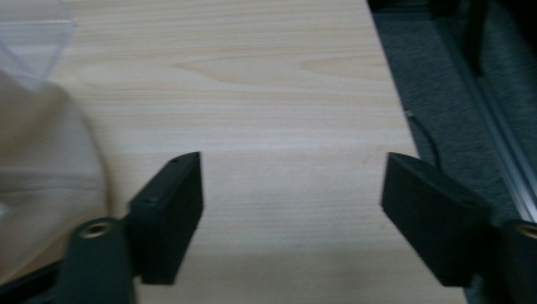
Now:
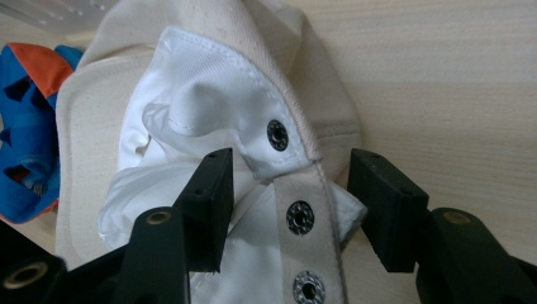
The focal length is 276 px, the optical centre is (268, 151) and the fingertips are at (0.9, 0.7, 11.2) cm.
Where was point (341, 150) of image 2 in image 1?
[66, 203]
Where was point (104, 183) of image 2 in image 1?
out of view
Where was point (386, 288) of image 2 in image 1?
out of view
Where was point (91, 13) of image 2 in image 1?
out of view
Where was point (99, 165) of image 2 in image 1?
out of view
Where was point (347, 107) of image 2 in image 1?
[94, 167]
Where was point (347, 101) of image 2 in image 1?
[97, 164]
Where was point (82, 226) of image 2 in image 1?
out of view
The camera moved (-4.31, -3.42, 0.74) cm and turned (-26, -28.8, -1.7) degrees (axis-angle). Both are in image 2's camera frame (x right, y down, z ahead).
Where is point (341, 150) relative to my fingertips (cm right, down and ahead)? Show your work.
Same point in image 1: (66, 203)
Lens distortion: small
Corrected for the turn = (66, 203) rotated by (26, 28.8, 1.7) degrees = (232, 72)
Parallax in x = 232 - 341 = -109 px
Pixels from centre = 232 - 268 = -36 px
Depth = (focal length × move right - pixels from centre × move ahead) / parallax = (276 × (-4.31) - (-36) × 0.74) / (-109) = (-1189.56 - (-26.64)) / (-109) = -1162.92 / (-109) = 10.7 cm
Right of the camera = (x - centre x) × depth / focal length = (341 - 268) × 10.7 / 276 = 2.8 cm
Down from the camera = (y - centre y) × depth / focal length = (150 - 151) × 10.7 / 276 = 0.0 cm
From the fingertips = (right, down, depth) - fingertips = (2.8, 0.0, 10.7) - (0.9, 0.7, 11.2) = (1.9, -0.7, -0.5) cm
Would closing now pinch that exact spot? yes
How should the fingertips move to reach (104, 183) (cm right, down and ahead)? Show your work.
Same point in image 1: out of view, so can't triangulate
Depth ≈ 22.6 cm
Right of the camera = (x - centre x) × depth / focal length = (104 - 268) × 22.6 / 276 = -13.4 cm
Down from the camera = (y - centre y) × depth / focal length = (183 - 151) × 22.6 / 276 = 2.6 cm
From the fingertips = (right, down, depth) - fingertips = (-13.4, 2.6, 22.6) - (0.9, 0.7, 11.2) = (-14.3, 1.9, 11.4) cm
Would closing now pinch that exact spot? no
